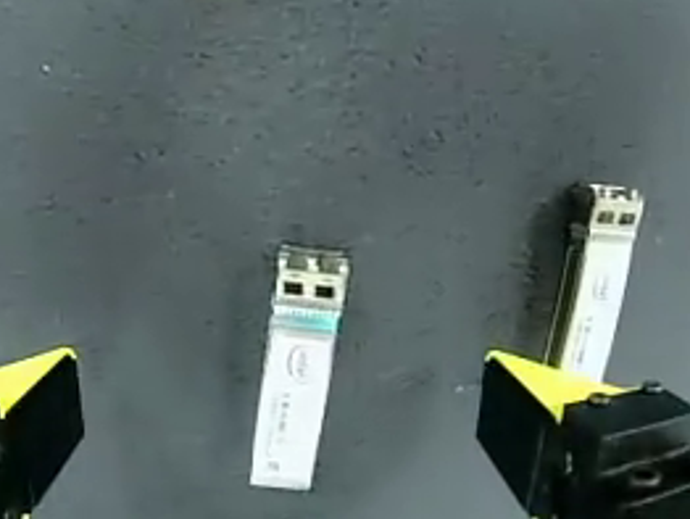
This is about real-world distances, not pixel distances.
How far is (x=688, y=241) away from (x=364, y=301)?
0.090m

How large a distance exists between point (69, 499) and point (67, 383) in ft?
0.161

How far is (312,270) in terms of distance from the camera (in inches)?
4.37

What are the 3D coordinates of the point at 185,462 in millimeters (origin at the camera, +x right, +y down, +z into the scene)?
(-37, 51, 126)

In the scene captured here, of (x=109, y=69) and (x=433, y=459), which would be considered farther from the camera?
(x=433, y=459)

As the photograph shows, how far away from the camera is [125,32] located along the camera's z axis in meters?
0.106

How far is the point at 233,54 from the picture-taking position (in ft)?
0.361

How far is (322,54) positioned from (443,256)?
0.170 feet

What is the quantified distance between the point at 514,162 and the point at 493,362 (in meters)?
0.045

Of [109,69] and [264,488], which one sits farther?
[264,488]

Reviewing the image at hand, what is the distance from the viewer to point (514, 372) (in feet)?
0.338

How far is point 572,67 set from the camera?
0.119m

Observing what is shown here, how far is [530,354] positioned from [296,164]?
7.3 cm

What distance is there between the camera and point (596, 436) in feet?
0.238

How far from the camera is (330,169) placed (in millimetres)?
117

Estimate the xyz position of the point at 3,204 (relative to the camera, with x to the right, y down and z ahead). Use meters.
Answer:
(-0.078, -0.010, 0.110)

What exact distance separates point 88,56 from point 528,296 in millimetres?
115

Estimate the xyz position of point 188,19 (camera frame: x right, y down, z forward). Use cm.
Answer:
(-3.3, -5.1, 10.7)

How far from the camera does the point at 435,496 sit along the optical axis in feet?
0.443

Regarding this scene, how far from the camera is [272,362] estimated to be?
0.377 feet
